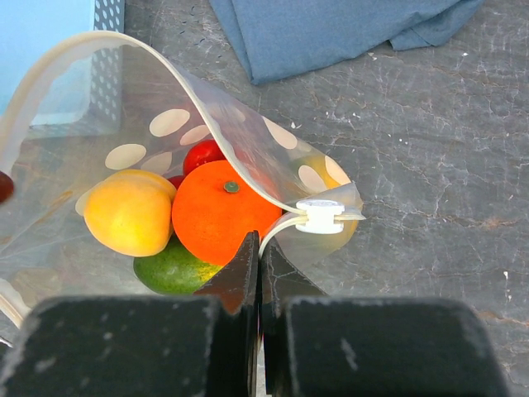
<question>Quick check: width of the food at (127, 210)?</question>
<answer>5.5cm</answer>
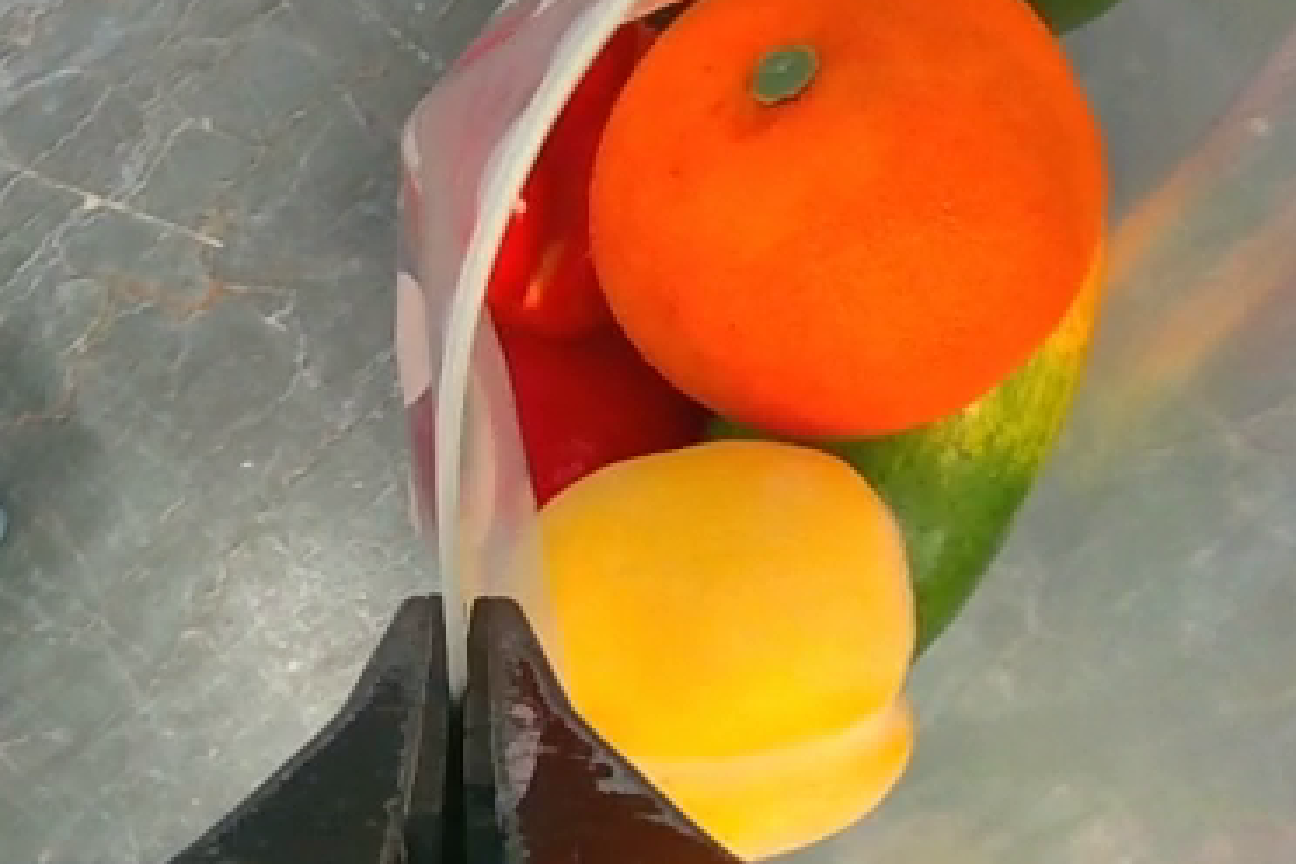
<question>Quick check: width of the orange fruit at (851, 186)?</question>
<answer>7.5cm</answer>
